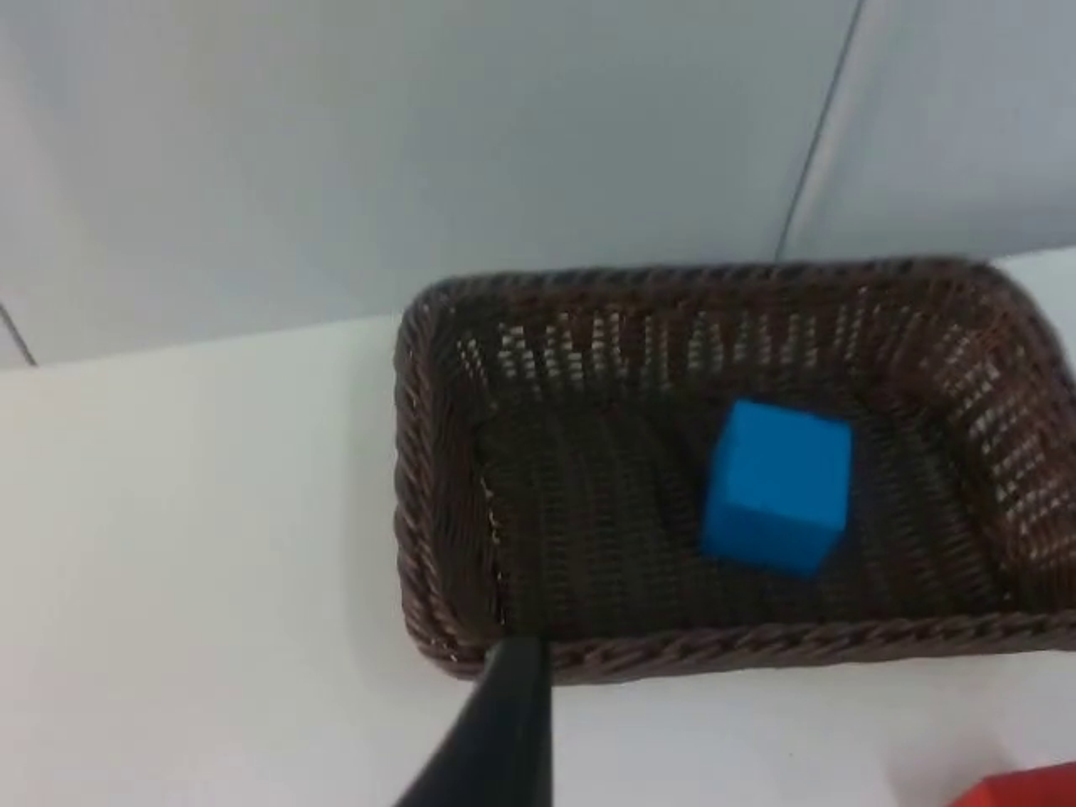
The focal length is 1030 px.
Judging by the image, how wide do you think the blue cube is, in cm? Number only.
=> 5.6
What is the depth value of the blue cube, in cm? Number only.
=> 41.1
